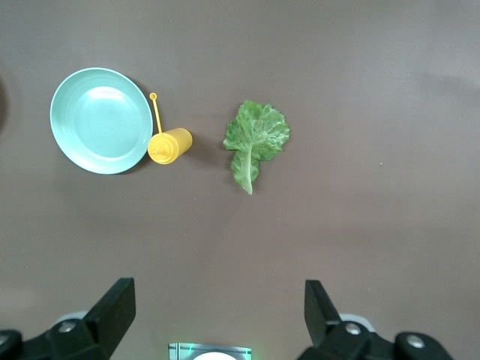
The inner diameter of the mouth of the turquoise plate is 185mm.
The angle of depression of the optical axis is 77°.
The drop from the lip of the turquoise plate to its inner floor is 20mm.
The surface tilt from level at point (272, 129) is 13°.
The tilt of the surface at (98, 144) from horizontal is 2°.
